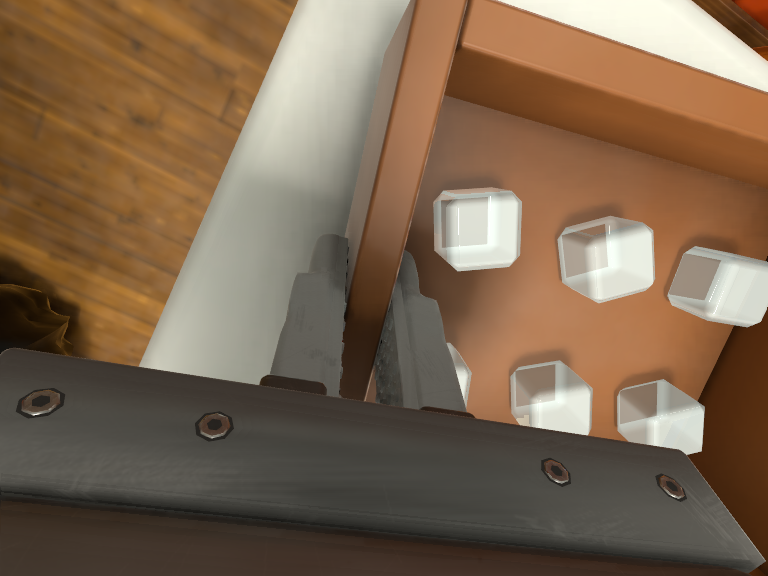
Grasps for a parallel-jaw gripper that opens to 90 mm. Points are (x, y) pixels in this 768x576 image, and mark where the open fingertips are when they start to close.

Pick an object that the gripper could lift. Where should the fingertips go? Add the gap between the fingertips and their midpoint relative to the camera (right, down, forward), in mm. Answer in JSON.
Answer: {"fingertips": [[522, 285], [664, 219]], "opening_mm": 63, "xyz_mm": [86, -14, 174]}

